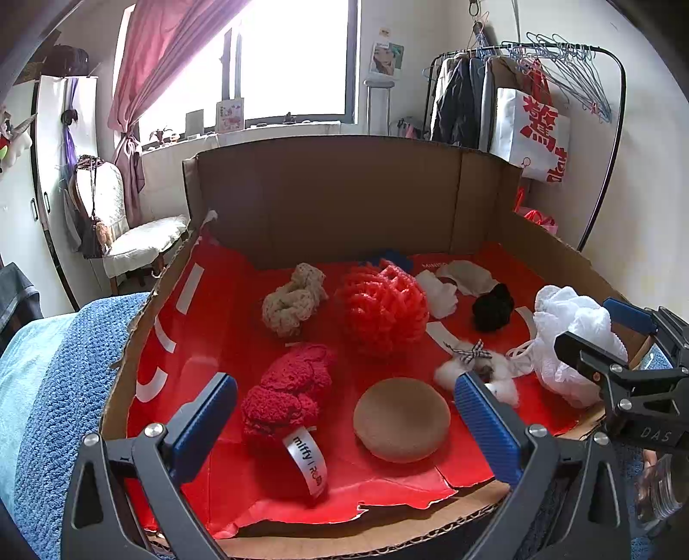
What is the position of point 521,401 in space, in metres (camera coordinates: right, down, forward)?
(0.124, 0.072, 0.146)

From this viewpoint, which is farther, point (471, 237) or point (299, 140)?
point (471, 237)

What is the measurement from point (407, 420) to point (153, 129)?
213.6 cm

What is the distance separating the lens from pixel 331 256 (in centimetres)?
29.2

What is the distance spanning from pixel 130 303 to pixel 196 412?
0.240 m

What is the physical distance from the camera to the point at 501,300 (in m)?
0.201

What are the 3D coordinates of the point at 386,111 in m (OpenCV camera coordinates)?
(0.259, -1.187, 1.348)

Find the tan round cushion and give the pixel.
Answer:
(401,419)

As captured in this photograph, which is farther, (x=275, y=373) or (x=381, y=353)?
(x=381, y=353)

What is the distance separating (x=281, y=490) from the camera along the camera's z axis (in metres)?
0.104

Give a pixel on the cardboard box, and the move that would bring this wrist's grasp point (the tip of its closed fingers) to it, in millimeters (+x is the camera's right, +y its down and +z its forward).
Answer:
[344,193], offset (-1, -141, 120)

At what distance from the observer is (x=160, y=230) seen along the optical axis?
1.215 metres

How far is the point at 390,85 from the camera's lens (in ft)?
4.085

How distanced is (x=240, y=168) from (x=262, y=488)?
24.8 centimetres

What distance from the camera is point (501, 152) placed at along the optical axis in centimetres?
70.1

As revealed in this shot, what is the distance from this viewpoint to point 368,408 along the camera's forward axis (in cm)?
13.9

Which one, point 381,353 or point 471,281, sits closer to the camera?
point 381,353

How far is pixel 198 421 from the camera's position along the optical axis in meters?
0.071

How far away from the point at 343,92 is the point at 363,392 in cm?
189.3
